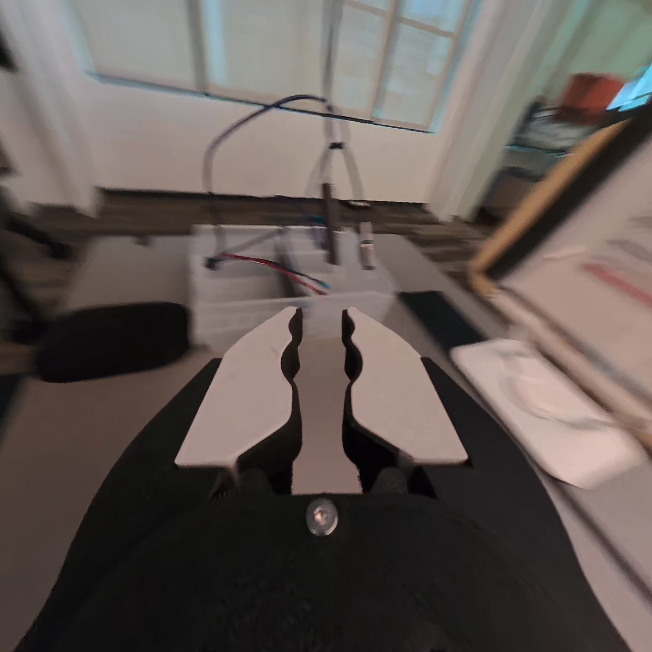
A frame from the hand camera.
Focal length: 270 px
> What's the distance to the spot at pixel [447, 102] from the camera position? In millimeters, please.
About 2717 millimeters
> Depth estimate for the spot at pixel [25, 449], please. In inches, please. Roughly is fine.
About 11 inches
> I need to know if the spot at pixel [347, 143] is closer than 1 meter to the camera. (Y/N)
N
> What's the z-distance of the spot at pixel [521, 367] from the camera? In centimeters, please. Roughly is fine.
About 46 centimeters
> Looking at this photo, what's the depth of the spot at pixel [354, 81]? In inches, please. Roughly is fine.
About 95 inches
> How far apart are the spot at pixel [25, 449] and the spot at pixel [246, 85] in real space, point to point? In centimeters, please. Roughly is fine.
About 282 centimeters
